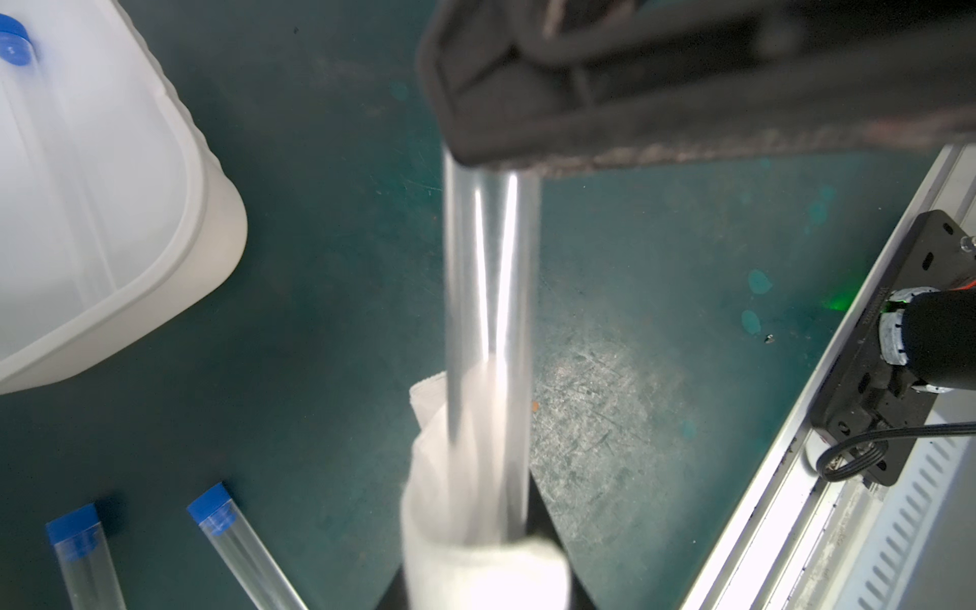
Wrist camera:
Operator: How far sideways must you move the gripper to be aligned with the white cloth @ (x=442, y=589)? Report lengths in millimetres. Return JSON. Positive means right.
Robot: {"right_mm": -7}
